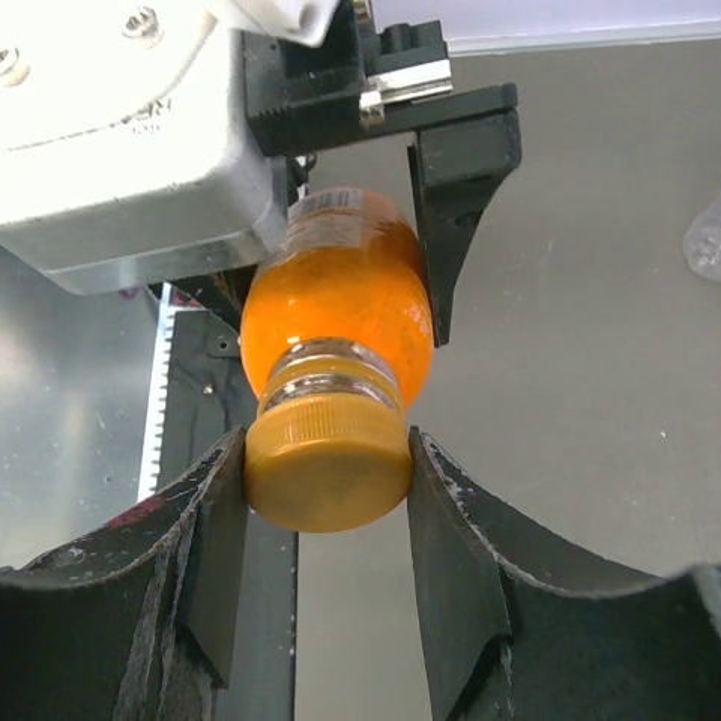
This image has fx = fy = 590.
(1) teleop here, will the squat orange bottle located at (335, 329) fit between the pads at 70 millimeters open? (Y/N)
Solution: Y.
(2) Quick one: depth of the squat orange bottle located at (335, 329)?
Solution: Somewhere near 168 millimeters.
